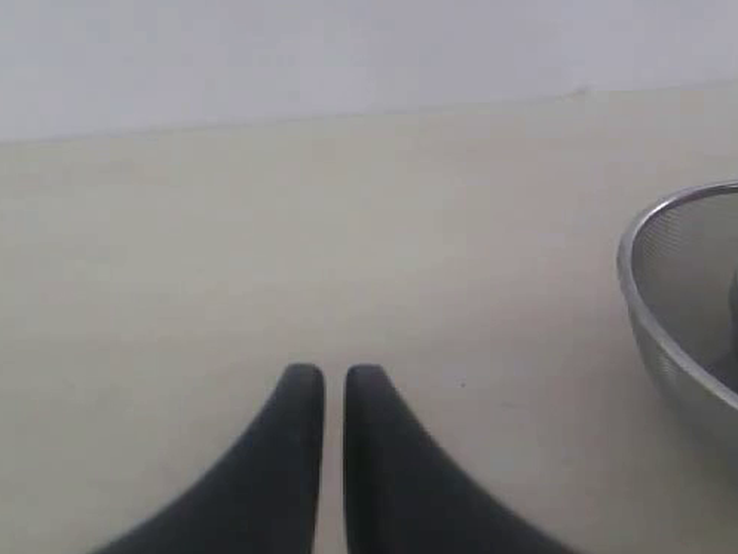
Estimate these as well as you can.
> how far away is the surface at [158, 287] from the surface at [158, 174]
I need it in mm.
Approximately 159 millimetres.
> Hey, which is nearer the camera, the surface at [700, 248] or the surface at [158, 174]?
The surface at [700, 248].
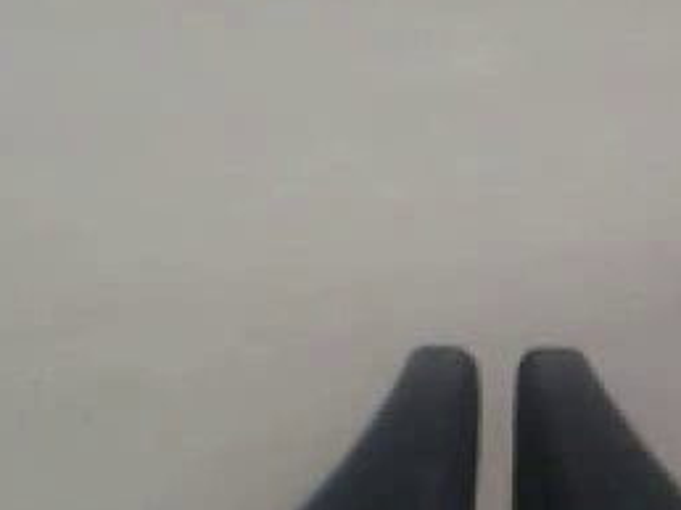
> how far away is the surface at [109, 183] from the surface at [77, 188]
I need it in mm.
Approximately 11 millimetres.
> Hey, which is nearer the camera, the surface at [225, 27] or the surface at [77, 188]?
The surface at [77, 188].
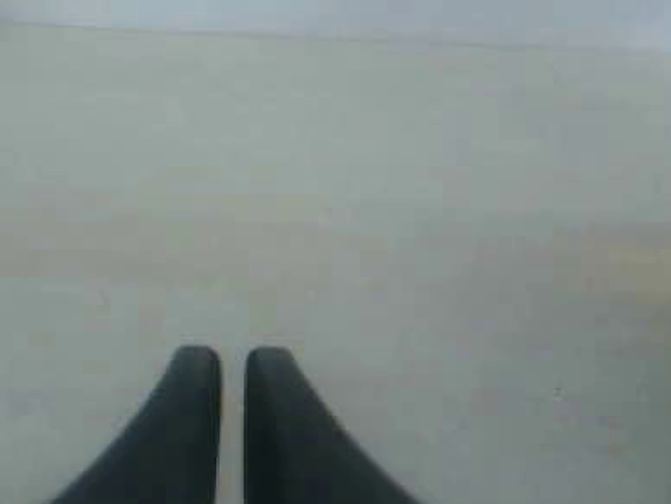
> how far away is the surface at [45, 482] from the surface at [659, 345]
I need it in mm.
Approximately 262 millimetres.
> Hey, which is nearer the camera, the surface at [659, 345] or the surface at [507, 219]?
The surface at [659, 345].
